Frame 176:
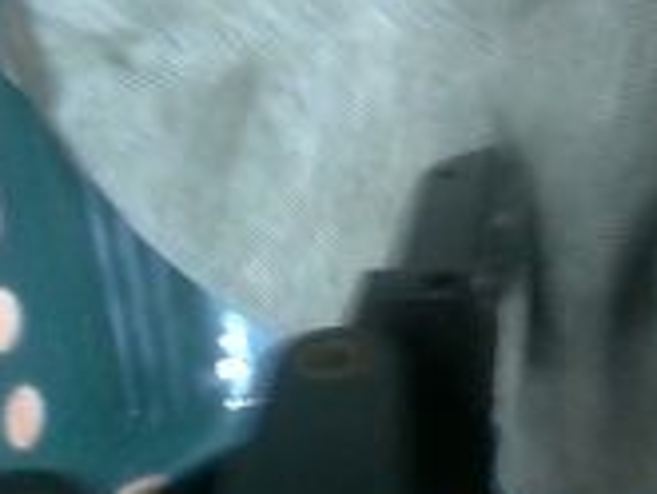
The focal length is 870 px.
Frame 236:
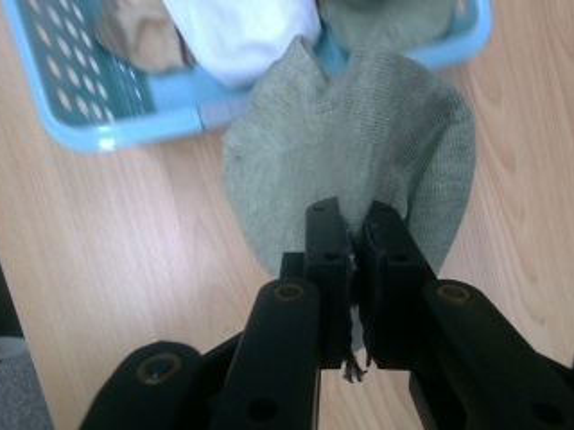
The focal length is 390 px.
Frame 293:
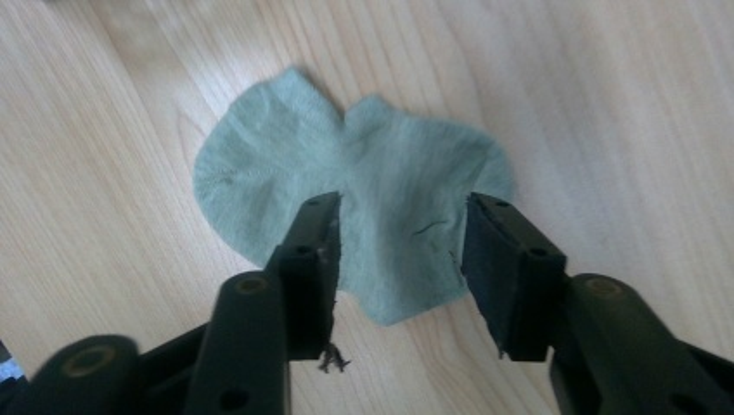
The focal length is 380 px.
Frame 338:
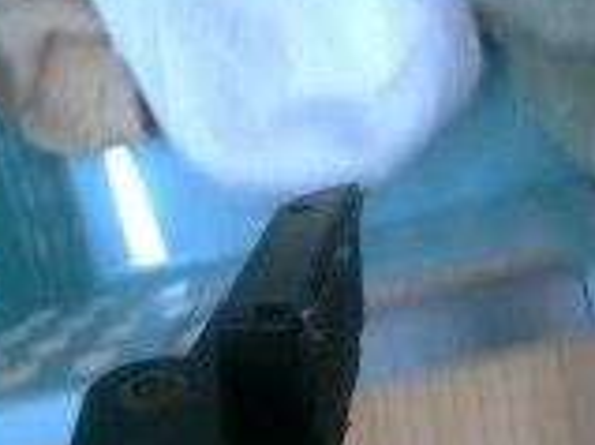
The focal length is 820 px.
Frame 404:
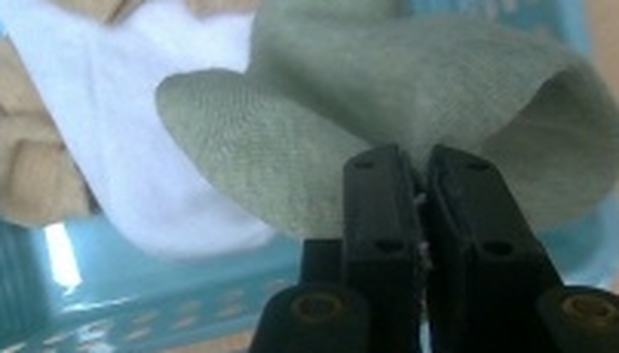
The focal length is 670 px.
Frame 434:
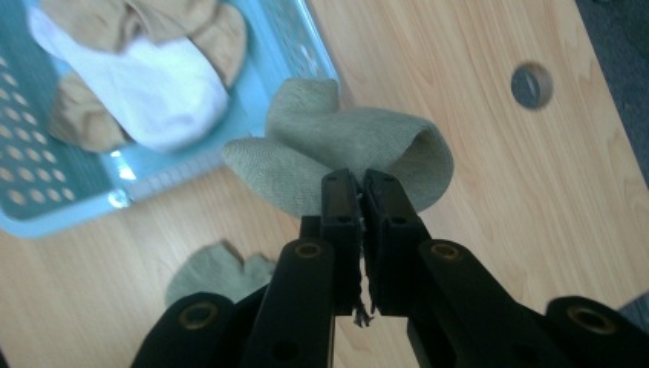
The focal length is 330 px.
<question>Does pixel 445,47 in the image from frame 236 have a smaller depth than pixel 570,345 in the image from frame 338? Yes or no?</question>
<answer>Yes</answer>
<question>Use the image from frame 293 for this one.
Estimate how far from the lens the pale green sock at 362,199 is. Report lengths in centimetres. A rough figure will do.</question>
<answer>15</answer>
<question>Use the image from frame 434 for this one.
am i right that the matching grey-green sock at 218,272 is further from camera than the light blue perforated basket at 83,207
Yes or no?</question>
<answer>Yes</answer>
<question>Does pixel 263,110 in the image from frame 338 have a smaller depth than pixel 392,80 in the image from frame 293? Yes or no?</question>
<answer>No</answer>
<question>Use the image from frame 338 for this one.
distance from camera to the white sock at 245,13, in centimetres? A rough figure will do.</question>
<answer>20</answer>
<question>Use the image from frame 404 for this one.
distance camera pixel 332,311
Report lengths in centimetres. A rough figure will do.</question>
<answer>7</answer>
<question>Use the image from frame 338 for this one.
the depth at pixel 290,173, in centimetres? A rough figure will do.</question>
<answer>19</answer>
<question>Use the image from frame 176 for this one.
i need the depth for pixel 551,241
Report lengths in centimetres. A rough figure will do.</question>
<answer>9</answer>
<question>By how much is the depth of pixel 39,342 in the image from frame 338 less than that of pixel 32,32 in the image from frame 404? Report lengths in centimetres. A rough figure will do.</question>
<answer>4</answer>
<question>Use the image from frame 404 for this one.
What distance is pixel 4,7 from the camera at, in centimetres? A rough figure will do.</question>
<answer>22</answer>
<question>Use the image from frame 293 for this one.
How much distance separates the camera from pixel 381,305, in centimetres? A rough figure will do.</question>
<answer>16</answer>
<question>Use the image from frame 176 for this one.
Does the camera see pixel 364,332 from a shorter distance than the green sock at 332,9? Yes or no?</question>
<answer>Yes</answer>
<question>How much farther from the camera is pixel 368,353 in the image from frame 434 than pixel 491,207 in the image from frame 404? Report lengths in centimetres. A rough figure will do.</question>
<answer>22</answer>
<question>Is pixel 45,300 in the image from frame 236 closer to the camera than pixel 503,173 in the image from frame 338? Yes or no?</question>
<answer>No</answer>
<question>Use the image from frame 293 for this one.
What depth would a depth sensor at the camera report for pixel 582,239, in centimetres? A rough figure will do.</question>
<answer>16</answer>
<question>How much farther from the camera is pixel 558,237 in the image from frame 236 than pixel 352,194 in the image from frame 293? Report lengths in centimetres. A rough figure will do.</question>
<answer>13</answer>
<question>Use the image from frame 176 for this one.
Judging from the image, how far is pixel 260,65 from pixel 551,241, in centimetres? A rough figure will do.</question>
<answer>5</answer>
